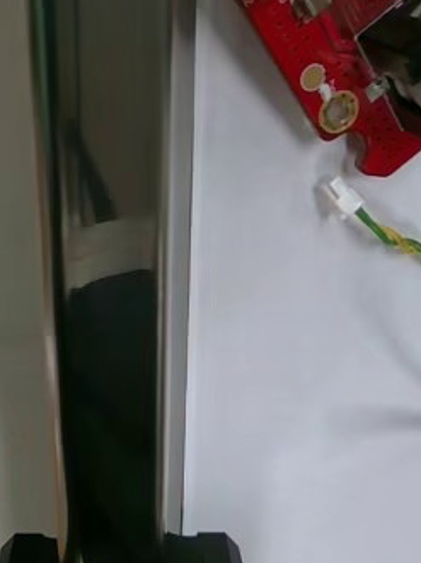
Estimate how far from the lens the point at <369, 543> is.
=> 16.5 cm.
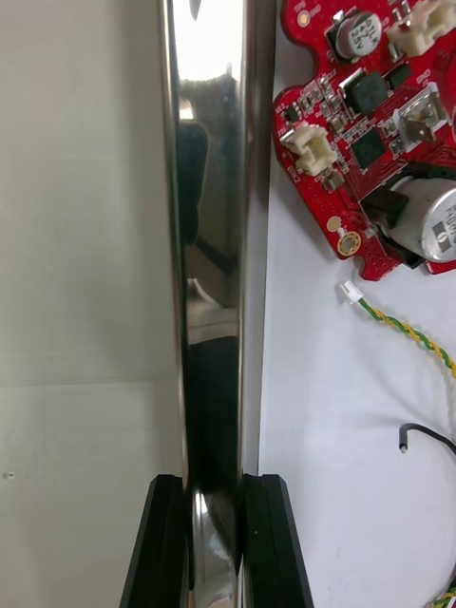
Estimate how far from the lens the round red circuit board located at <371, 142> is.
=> 9.5 cm.
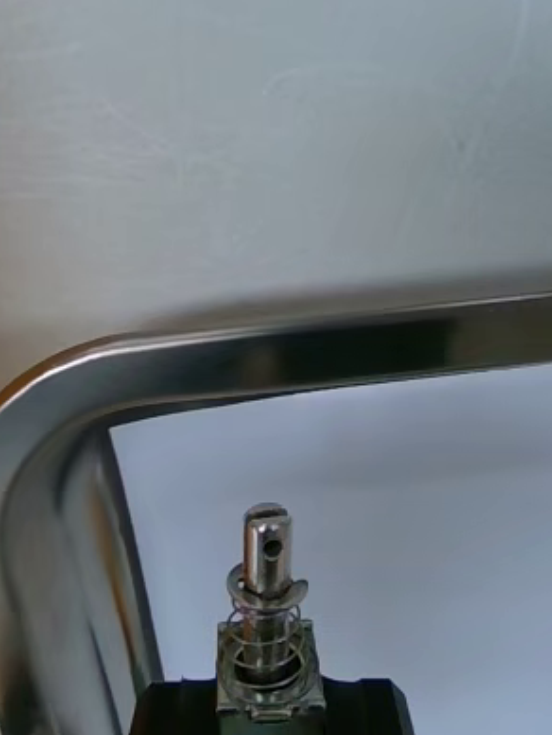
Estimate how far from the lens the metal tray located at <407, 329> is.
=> 11.3 cm.
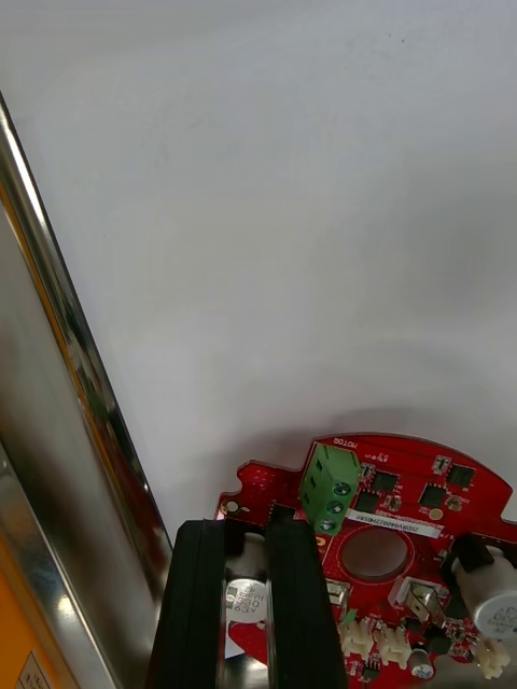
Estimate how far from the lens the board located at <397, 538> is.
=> 12.0 cm.
